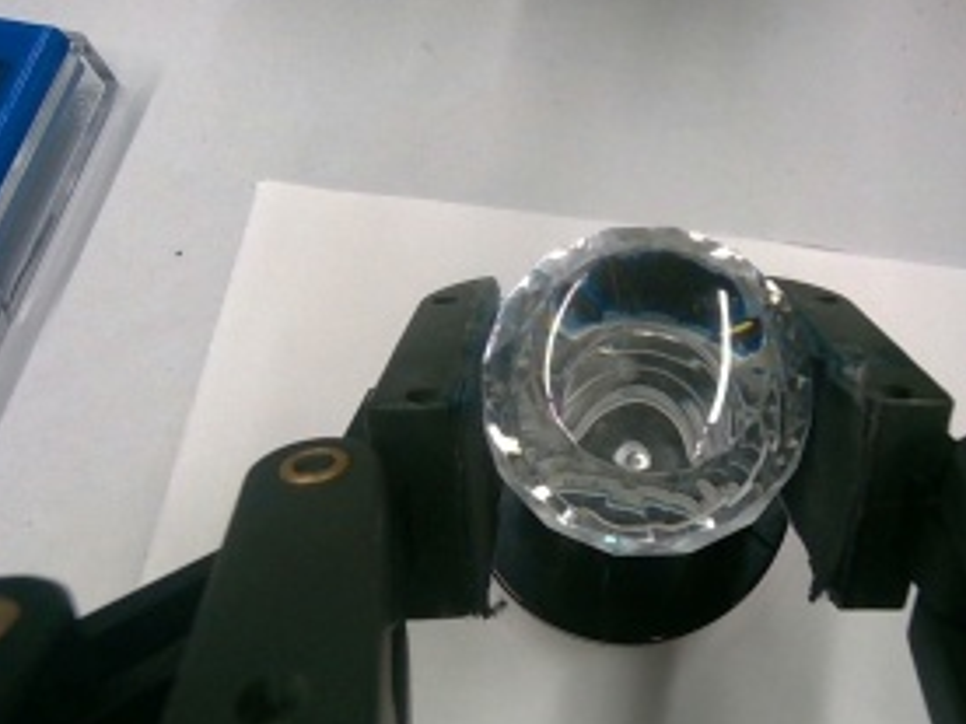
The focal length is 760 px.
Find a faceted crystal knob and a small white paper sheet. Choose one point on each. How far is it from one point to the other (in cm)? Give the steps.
Faceted crystal knob: at (624, 442), depth ~ 9.5 cm
Small white paper sheet: at (757, 718), depth ~ 12.6 cm
Gap in the image plane ~ 5.3 cm
Depth gap = 12.6 - 9.5 = 3.1 cm
Straight-line distance = sqrt(gap in the image plane**2 + depth gap**2) = sqrt(5.3**2 + 3.1**2) = 6.1 cm
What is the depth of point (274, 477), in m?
0.07
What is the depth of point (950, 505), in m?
0.07
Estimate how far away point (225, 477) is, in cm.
13.6
